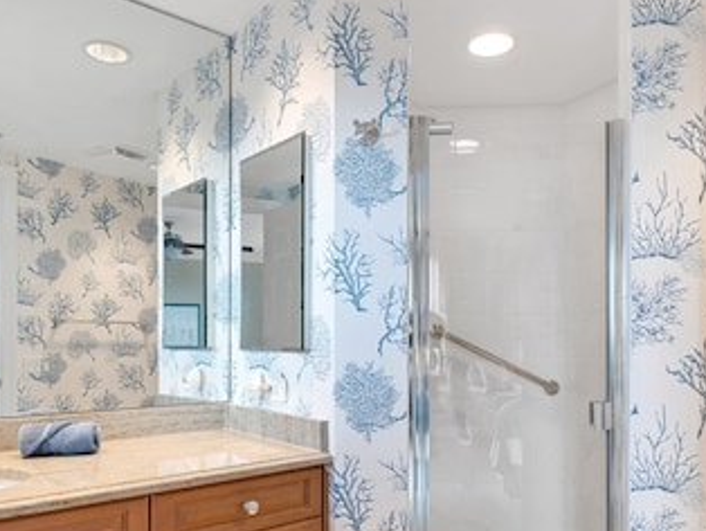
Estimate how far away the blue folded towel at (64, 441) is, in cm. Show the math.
Endpoints: (18, 441), (101, 436)
Real size ≈ 22.9 cm
Size in the image = √((101 - 18)² + (441 - 436)²) = 83 px
Focal length ≈ 610 px
Distance from the camera = focal length · real size / size in the image = 610 · 22.9 / 83 = 168.3 cm
